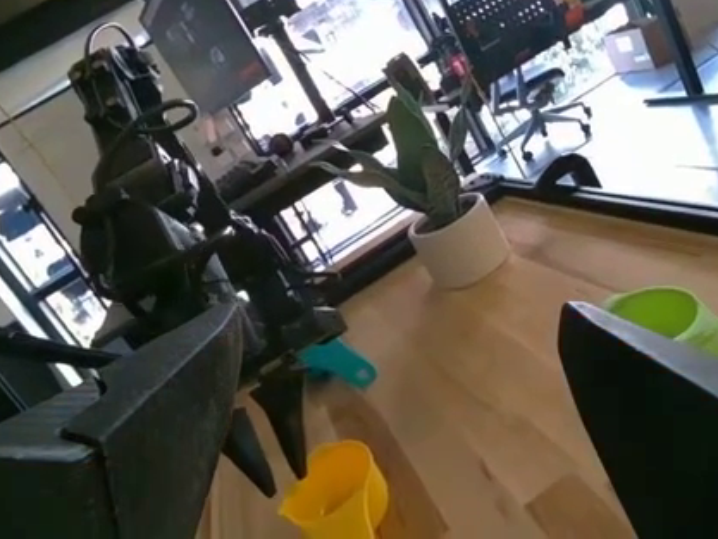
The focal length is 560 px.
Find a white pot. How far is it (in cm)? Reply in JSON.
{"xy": [464, 252], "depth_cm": 62.2}
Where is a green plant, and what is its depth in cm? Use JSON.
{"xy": [420, 183], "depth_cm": 60.3}
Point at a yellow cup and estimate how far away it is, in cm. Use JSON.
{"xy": [336, 503], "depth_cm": 39.5}
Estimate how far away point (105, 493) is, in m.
0.058
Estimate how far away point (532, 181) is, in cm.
75.9
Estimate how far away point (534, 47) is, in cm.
240.4
